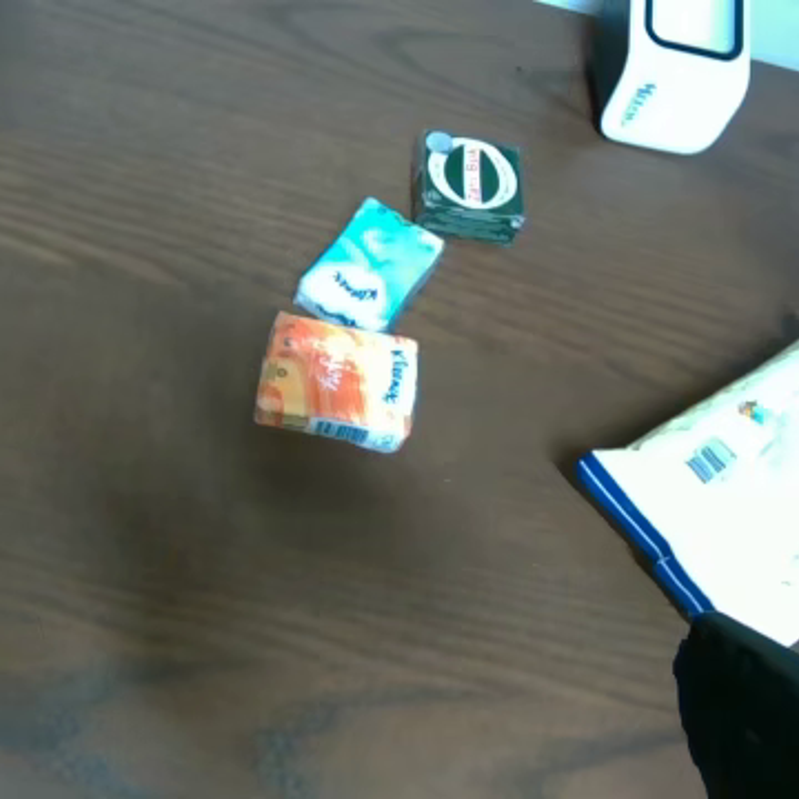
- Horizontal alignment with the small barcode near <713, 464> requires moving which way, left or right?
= right
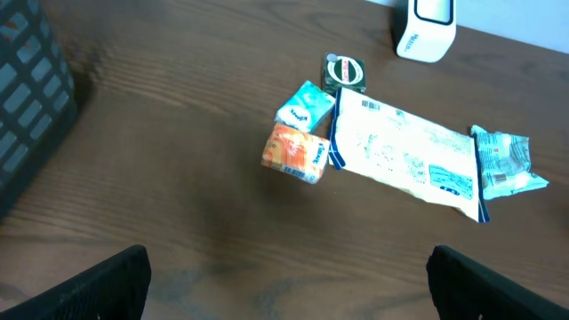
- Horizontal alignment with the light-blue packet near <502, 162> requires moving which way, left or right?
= right
